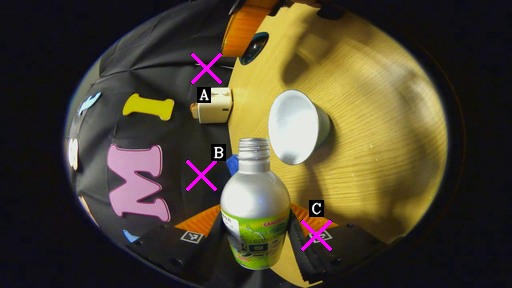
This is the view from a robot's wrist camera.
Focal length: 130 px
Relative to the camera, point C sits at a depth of 6.2 centimetres.
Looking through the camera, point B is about 47.0 centimetres away.
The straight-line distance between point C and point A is 73.0 centimetres.
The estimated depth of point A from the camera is 48.7 centimetres.
